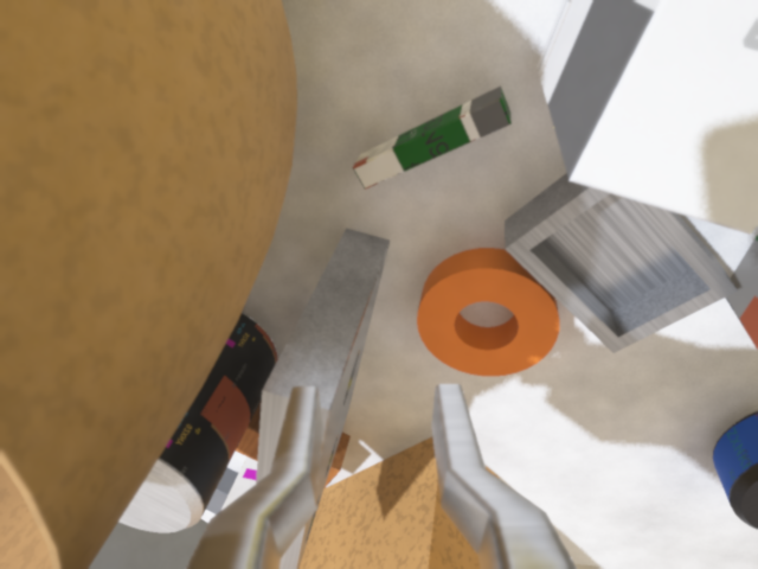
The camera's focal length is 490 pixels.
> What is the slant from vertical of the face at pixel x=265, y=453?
approximately 90 degrees
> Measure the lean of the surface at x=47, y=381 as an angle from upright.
approximately 0 degrees
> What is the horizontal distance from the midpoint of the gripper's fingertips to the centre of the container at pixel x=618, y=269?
approximately 0.085 m
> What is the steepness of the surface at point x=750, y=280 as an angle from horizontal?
approximately 90 degrees
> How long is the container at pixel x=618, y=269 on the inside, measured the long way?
approximately 0.064 m
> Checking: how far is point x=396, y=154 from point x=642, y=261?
approximately 0.123 m
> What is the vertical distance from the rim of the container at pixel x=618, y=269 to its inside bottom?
approximately 0.019 m
